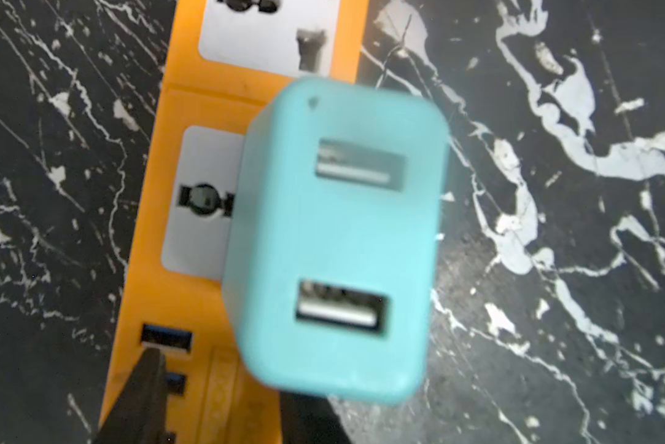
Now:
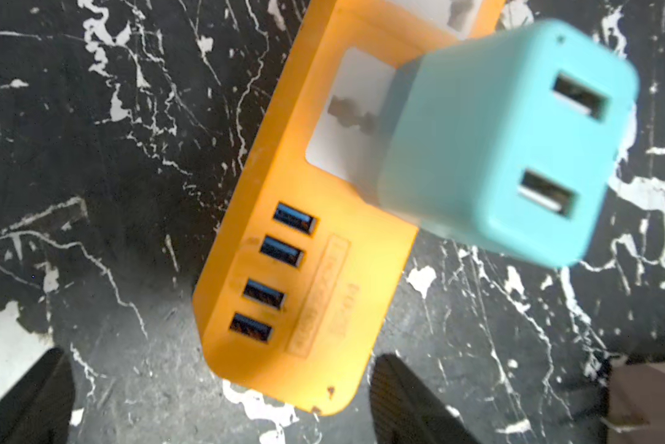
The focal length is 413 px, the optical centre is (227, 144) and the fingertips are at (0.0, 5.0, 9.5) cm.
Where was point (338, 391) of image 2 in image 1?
out of view
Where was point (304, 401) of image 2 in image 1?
out of view
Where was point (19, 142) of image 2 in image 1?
out of view
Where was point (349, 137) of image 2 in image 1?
[211, 226]
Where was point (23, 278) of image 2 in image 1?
out of view
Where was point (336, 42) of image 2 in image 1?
[170, 126]
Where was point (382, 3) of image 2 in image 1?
[215, 67]
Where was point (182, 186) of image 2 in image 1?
[71, 334]
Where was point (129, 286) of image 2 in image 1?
out of view
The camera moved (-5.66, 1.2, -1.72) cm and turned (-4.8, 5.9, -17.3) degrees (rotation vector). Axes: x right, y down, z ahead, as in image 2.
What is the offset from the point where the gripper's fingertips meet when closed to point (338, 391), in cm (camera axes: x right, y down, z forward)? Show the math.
Same point in image 1: out of view, so can't triangulate
Depth ≈ 11.7 cm
Right of the camera ≈ 3.2 cm
Down from the camera ≈ 6.6 cm
Offset = (right, down, depth) - fingertips = (3.2, 6.6, 11.7) - (0.0, 5.0, 9.5) = (3.2, 1.6, 2.2) cm
Would the fingertips close on that exact spot? no
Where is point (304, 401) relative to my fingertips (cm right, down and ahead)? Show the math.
Same point in image 1: out of view, so can't triangulate
Depth ≈ 11.6 cm
Right of the camera ≈ 2.2 cm
Down from the camera ≈ 6.8 cm
Offset = (right, down, depth) - fingertips = (2.2, 6.8, 11.6) - (0.0, 5.0, 9.5) = (2.2, 1.8, 2.1) cm
Would the fingertips close on that exact spot? no
